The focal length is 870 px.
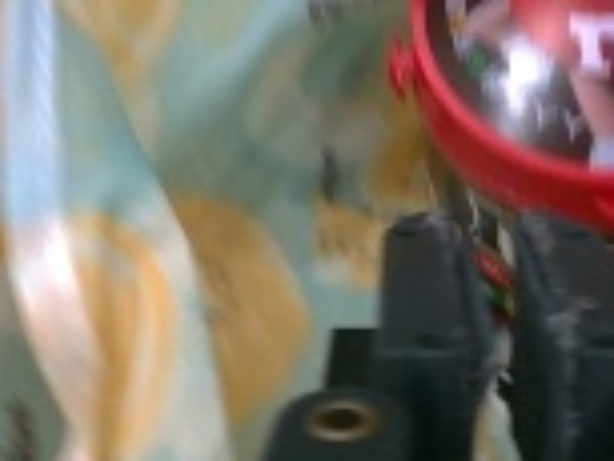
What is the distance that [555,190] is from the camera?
126 millimetres

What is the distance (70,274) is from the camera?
12.8cm

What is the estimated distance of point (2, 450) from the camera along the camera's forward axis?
16.1cm

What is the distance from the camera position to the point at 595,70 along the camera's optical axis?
128 millimetres

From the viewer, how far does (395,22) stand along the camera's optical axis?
16.4 centimetres

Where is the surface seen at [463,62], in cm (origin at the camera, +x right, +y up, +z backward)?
(2.5, 2.7, -13.5)

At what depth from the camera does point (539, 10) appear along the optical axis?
0.442 ft

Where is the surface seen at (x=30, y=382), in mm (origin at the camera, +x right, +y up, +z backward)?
(-48, -27, -163)

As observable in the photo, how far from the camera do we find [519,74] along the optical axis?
0.131 meters

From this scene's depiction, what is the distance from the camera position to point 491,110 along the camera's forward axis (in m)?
0.130

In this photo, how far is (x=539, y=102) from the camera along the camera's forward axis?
128 mm
